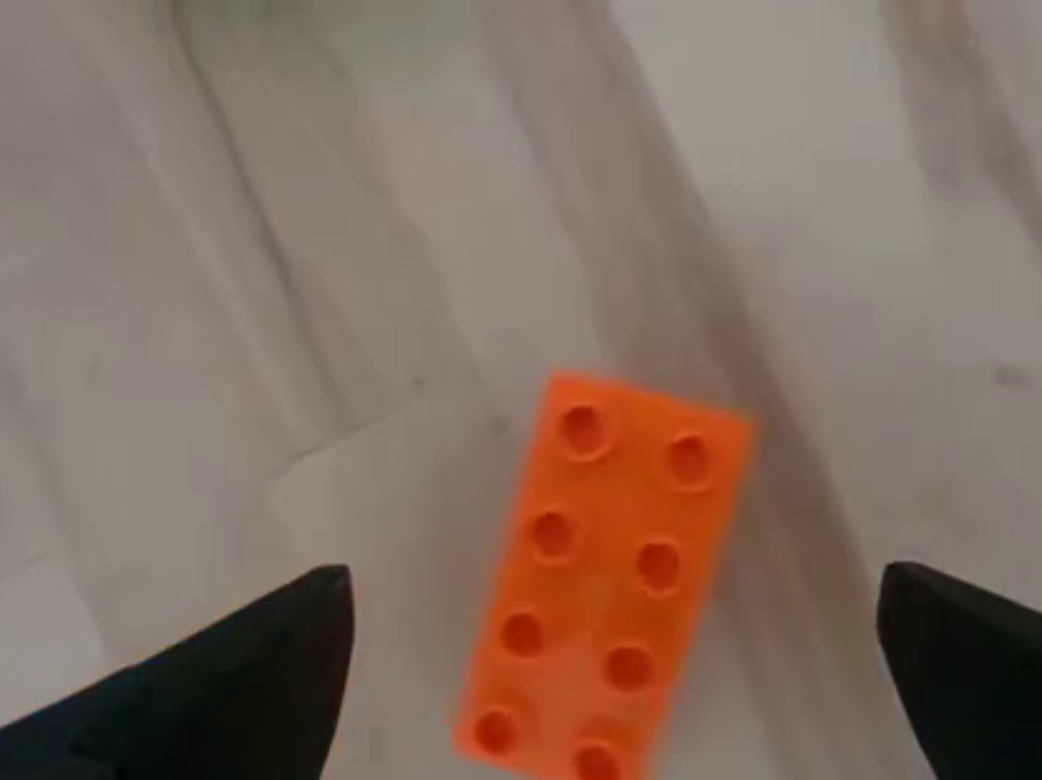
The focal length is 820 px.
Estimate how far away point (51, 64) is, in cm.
15.5
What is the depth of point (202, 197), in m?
0.151
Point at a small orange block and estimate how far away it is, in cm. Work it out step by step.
Pixel: (640, 454)
Endpoints: (503, 562), (699, 618)
Size in the image = √((699 − 503)² + (618 − 562)²) = 204 px
Actual size ≈ 3.0 cm
Depth = focal length × actual size / size in the image = 820 × 3.0 / 204 = 12.1 cm
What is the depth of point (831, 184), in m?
0.131
